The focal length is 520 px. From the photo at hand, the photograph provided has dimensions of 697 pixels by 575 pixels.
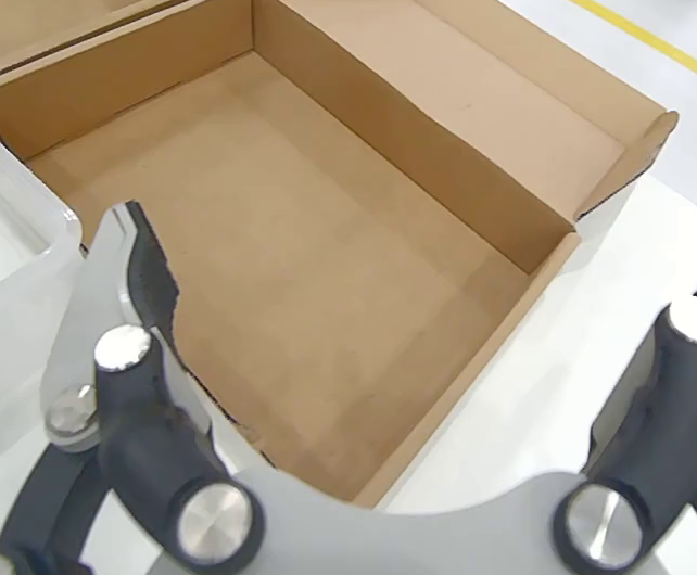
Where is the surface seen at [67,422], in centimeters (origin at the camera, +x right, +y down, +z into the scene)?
(-4.5, 2.1, 9.6)

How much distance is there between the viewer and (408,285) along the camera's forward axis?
1.210 feet

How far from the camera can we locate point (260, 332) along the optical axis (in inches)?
13.55

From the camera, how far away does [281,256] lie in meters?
0.37

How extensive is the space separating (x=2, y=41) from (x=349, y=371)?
38.8 cm

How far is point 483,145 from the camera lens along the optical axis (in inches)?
13.80

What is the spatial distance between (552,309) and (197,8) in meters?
0.35

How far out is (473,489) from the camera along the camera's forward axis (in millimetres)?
320

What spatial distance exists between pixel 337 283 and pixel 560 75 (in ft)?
1.09

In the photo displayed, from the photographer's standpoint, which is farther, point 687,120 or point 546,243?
point 687,120

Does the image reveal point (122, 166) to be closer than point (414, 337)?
No

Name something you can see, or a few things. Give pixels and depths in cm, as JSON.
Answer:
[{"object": "bin", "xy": [46, 221], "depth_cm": 28.0}]

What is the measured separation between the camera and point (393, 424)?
12.86 inches

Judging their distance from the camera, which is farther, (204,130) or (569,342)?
(204,130)

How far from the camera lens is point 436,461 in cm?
32.6

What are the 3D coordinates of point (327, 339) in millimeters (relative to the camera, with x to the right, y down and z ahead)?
(-14, 31, 346)

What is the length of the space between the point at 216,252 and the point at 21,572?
0.963 feet

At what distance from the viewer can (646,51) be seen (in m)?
1.56
